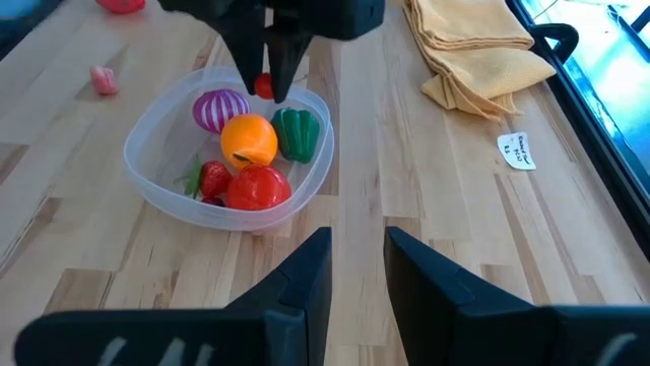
Input: Is the spot at (555, 174) nearer the camera than the green pepper at (298, 132) is? Format: JSON
Output: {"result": false}
Input: How far off is the green pepper at (298, 132) from the spot at (580, 215) in inches? Format: JSON
Output: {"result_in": 12.5}
Input: the camera and the spot at (42, 93) more than 6 inches apart? Format: JSON
Output: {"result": true}
Input: camera to the spot at (34, 64) distance pls
I need it in inches. Format: JSON
Output: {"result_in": 14.9}
Input: How big is the depth gap between the spot at (594, 162) and the spot at (288, 52) in inches? Format: JSON
Output: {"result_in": 5.4}
